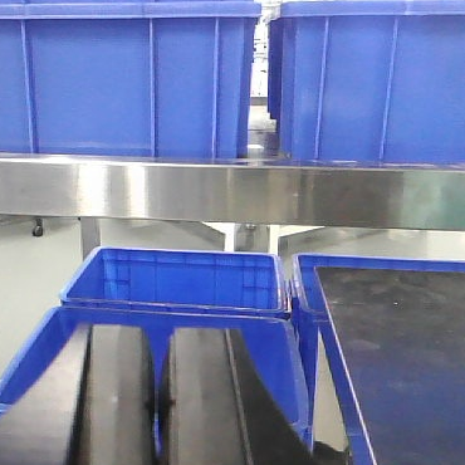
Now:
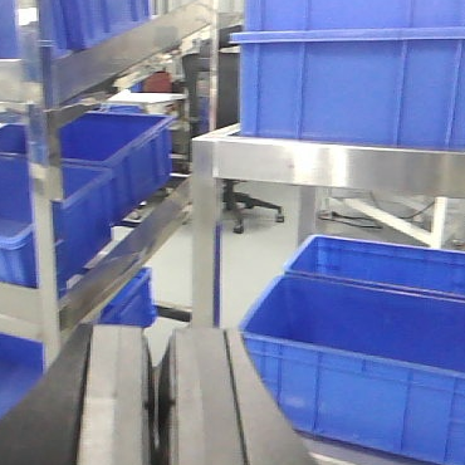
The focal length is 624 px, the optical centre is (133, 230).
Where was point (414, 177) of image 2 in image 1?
[177, 200]
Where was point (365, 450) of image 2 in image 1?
out of view
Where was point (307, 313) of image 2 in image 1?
hidden
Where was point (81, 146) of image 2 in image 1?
out of view
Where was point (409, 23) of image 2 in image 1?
out of view
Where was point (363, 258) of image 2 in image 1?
[152, 268]
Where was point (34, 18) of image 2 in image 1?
out of view
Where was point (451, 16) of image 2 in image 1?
out of view
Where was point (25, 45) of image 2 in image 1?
out of view
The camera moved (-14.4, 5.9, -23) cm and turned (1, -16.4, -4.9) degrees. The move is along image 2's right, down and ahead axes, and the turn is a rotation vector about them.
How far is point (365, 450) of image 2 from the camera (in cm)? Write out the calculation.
Same point in image 1: out of view, so can't triangulate
Depth ≈ 100.1 cm
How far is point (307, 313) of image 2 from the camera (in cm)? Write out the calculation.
Same point in image 1: hidden, so can't triangulate
Depth ≈ 130.5 cm
